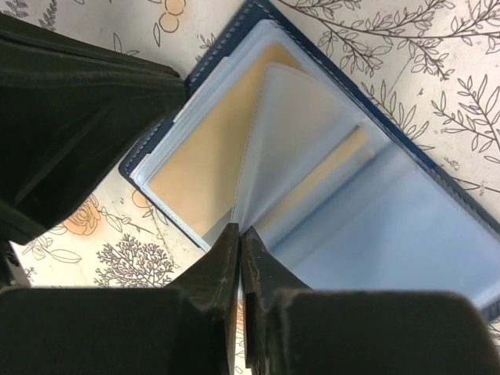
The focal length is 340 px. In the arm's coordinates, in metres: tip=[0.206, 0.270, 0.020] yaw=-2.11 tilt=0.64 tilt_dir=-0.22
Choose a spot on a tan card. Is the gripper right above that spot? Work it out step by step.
Tan card: at (208, 160)
Spot straight below the gripper: (247, 221)
Error right in the picture ≈ -0.018 m
Error up in the picture ≈ 0.030 m
Picture right, in the arm's axes = (cos(yaw), sin(yaw)) = (cos(-2.11), sin(-2.11)) = (-0.513, -0.858)
Picture up, in the arm's axes = (-sin(yaw), cos(yaw)) = (0.858, -0.513)
Move = error right × picture right + error up × picture up = -0.018 × (-0.513, -0.858) + 0.030 × (0.858, -0.513) = (0.035, 0.000) m
Target = tip + move = (0.206, 0.270) + (0.035, 0.000) = (0.241, 0.270) m
Distance to move = √(0.035² + 0.000²) = 0.035 m
Lined up (within 0.02 m)? 0.035 ≥ 0.02, so no
